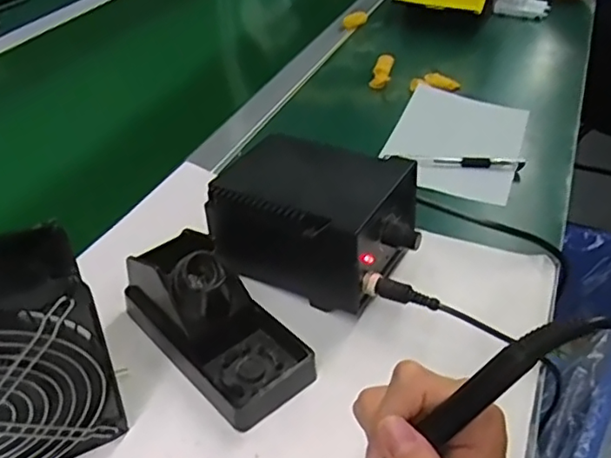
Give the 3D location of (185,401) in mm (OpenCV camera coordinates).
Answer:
(-82, 119, 411)

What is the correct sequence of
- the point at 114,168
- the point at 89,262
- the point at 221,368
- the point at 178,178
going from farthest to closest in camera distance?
the point at 114,168 > the point at 178,178 > the point at 89,262 > the point at 221,368

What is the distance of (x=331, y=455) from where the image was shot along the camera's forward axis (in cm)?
38.7

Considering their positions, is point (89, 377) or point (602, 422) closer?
point (89, 377)

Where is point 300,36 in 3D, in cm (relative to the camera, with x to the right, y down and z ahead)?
(-1.8, -65.2, 203.2)

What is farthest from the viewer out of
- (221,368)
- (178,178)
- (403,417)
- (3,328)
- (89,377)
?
(178,178)

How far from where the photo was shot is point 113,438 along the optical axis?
1.267 ft

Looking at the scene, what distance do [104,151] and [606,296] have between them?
981 millimetres

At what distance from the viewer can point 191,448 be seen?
386 millimetres

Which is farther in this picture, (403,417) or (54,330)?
(54,330)

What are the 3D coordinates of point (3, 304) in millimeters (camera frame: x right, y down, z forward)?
(-146, 37, 291)

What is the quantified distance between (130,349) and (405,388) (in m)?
0.241

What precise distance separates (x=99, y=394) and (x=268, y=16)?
1.715 meters

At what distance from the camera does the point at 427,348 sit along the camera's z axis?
1.513ft

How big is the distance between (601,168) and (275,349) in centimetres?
130.0

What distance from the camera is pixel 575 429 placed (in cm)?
60.6

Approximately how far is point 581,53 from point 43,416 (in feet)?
2.779

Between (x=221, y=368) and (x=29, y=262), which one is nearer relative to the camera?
(x=29, y=262)

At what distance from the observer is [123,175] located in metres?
1.134

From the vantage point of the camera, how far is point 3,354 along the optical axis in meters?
0.300

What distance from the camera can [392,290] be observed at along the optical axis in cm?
45.4

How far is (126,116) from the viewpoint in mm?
1116

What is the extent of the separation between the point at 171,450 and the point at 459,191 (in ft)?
1.244
